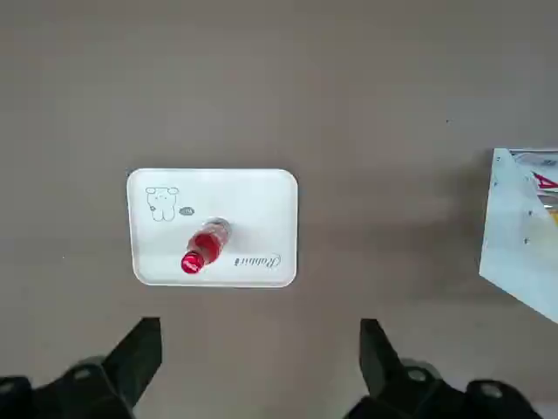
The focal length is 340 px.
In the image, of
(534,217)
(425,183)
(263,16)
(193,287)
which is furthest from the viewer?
(193,287)

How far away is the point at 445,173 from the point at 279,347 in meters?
0.454

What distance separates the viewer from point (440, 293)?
0.641 metres

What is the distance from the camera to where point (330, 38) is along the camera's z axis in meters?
0.561

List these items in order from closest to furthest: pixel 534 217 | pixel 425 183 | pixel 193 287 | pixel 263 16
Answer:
1. pixel 534 217
2. pixel 263 16
3. pixel 425 183
4. pixel 193 287

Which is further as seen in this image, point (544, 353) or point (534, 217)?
point (544, 353)

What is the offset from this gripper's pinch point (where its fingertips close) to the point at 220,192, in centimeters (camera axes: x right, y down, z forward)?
(-10.0, -9.0, 45.5)

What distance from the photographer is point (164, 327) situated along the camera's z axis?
2.182 feet

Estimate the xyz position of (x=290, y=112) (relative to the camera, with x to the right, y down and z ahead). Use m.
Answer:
(0.018, -0.176, 0.584)

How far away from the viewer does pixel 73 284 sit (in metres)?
0.651

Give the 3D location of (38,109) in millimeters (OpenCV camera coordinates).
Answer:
(-426, -185, 591)

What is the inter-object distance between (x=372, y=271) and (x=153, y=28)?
0.575 meters

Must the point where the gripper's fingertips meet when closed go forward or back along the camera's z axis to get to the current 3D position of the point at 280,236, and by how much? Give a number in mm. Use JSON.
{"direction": "forward", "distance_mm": 467}

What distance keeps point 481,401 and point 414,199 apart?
562 millimetres

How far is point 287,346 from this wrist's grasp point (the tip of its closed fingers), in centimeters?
55.4

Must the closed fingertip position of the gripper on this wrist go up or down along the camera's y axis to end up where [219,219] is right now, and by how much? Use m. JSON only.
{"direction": "up", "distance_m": 0.041}

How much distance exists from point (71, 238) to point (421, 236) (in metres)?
0.654

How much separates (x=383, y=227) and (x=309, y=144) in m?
0.203

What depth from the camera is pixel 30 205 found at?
2.047ft

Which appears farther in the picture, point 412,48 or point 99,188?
point 99,188

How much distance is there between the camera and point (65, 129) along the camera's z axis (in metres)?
0.597

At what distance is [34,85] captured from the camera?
1.915 ft

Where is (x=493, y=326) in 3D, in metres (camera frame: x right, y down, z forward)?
(0.415, 0.217, 0.651)

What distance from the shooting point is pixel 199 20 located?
1.836 ft

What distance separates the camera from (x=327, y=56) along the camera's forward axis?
56.6cm

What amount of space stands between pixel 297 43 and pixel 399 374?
57.2 cm

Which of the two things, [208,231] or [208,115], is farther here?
[208,115]
